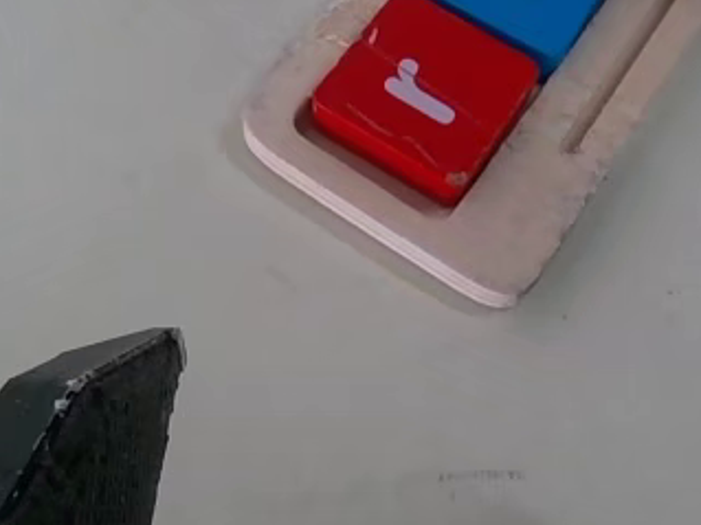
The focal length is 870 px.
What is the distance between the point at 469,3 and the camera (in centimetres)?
15.8

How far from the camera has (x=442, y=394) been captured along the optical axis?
13.7 cm

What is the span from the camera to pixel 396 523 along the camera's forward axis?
128 millimetres

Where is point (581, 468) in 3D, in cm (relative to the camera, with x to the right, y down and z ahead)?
(3.6, 3.2, 13.3)

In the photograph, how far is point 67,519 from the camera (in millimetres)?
71

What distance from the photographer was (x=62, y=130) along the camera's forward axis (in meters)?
0.15

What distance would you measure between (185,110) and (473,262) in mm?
57

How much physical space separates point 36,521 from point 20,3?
0.12 m

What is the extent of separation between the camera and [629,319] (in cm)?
14.3

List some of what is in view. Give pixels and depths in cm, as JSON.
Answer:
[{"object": "wooden tray", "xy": [622, 97], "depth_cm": 15.7}]

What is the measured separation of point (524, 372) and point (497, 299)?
0.041ft

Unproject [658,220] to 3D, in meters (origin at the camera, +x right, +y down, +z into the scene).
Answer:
(0.054, -0.007, 0.150)

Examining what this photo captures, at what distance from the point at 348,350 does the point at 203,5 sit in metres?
0.07

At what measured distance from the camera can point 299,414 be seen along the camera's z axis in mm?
134

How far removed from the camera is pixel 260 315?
0.14m
